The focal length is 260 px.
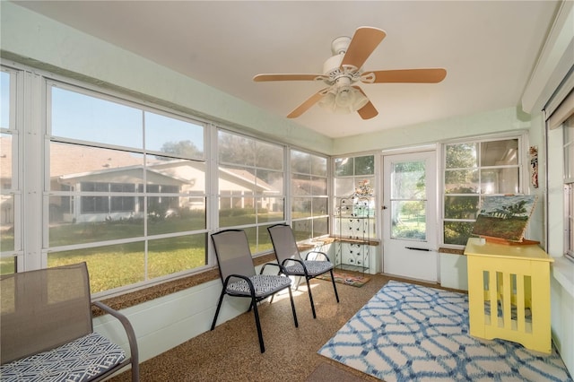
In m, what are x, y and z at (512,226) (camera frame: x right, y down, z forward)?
(2.13, 0.33, 2.43)

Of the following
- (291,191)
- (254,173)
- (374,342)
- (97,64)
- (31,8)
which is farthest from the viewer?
(291,191)

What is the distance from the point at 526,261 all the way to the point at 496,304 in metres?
0.44

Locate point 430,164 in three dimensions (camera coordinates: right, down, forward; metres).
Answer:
(2.16, -0.40, 3.87)

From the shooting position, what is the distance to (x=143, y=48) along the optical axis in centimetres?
192

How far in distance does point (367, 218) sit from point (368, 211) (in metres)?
0.13

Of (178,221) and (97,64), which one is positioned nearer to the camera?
(97,64)

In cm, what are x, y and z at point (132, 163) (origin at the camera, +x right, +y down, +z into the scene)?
(-129, -23, 213)

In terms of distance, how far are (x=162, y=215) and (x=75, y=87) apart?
1149 mm

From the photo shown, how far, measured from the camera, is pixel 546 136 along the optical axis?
2.36 m

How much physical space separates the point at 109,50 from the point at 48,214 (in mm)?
1228

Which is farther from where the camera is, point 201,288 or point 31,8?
point 201,288

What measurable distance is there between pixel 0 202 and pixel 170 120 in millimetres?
1301

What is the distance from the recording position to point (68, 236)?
1.81 m

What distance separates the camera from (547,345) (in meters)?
2.02

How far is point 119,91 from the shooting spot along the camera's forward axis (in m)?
2.01

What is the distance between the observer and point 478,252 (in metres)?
2.27

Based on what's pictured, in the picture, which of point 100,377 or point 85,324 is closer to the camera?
point 100,377

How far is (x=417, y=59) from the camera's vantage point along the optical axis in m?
2.02

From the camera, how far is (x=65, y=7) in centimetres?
152

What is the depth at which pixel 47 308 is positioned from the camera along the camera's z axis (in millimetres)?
1492

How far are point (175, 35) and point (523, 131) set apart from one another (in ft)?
12.8

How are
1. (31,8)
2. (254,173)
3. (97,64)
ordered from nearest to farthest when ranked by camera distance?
(31,8) < (97,64) < (254,173)
